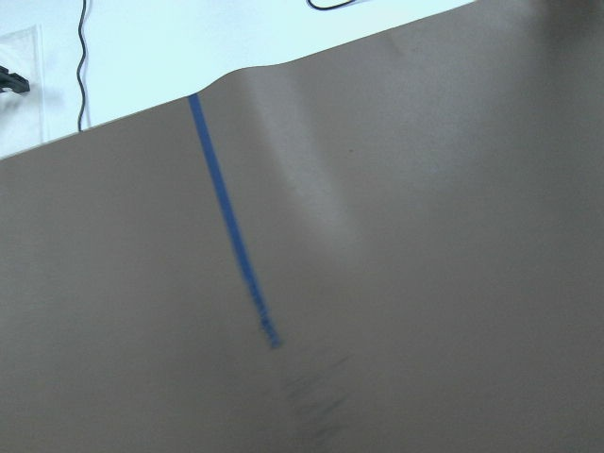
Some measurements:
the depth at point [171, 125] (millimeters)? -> 418 millimeters
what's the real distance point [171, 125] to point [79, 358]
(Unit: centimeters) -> 21.9 centimeters
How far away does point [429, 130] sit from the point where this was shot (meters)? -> 0.384 meters
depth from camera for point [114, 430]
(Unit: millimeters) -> 327 millimeters
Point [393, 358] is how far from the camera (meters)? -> 0.321 meters
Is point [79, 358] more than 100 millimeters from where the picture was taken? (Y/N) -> Y
